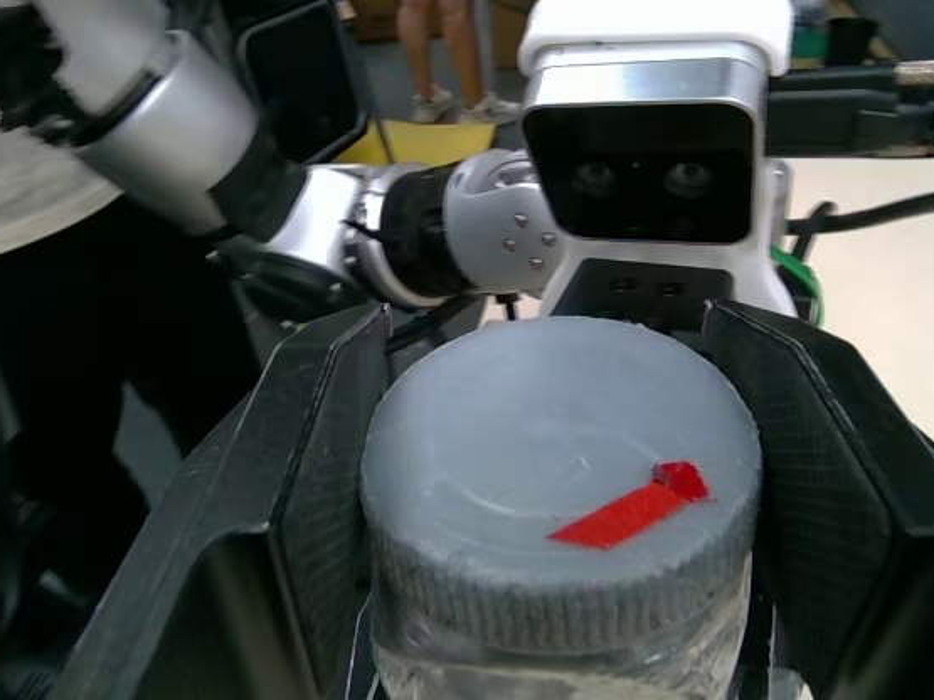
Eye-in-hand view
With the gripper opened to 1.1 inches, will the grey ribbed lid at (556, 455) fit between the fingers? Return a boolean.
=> False
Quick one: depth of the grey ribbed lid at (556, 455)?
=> About 7.4 centimeters.
